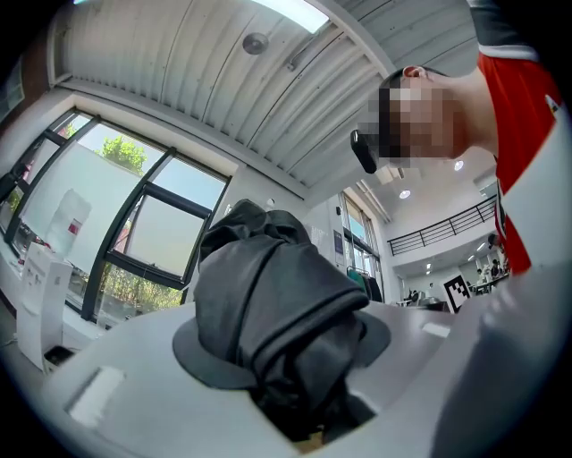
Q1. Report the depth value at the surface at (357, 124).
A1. It's about 136 cm away.

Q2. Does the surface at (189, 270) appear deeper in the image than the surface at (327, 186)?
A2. No

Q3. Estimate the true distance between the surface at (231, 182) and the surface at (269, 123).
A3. Just about 91 cm.

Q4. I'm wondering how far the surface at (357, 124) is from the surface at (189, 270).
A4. Straight line: 258 cm.

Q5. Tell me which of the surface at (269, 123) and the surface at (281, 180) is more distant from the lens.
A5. Probably the surface at (281, 180).

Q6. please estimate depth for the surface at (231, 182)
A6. The camera is 152 cm from the surface at (231, 182).

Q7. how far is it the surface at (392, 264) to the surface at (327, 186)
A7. roughly 616 cm

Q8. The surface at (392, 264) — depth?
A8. Depth: 540 cm.

